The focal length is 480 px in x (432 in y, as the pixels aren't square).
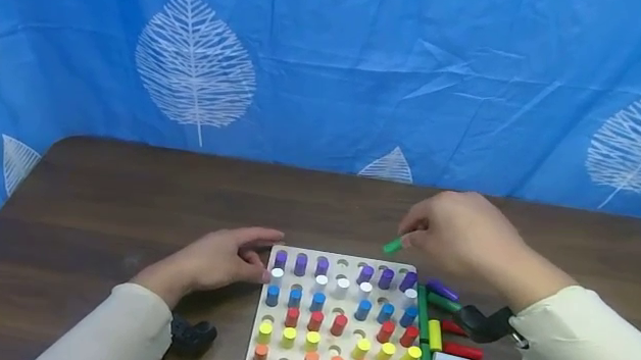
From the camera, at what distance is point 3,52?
587 mm

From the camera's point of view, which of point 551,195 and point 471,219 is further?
point 551,195

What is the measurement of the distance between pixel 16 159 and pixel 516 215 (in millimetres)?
756

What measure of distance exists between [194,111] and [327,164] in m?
0.225

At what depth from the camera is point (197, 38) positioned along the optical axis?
605 mm

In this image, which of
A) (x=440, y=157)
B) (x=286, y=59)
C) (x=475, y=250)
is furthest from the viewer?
(x=440, y=157)

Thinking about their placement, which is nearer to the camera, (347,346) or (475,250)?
(475,250)

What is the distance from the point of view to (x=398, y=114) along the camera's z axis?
0.689m

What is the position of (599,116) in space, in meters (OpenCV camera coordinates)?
(0.355, -0.087, 0.663)

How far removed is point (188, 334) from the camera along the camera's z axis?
0.471 meters

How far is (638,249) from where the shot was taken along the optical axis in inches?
28.80

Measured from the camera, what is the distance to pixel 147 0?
0.573 metres

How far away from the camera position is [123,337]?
394 mm

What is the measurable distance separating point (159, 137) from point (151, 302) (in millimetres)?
377

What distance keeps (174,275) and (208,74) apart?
0.314 metres

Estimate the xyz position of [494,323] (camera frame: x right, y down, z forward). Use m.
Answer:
(0.154, 0.142, 0.430)

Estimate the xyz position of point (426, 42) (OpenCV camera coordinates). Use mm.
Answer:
(124, -180, 604)

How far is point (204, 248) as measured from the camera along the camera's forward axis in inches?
20.55

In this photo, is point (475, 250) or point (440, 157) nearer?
point (475, 250)

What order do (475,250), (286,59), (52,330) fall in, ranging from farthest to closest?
1. (286,59)
2. (52,330)
3. (475,250)

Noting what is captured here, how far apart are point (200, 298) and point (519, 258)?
350mm

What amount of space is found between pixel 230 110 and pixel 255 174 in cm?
12.5

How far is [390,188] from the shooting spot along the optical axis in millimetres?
808
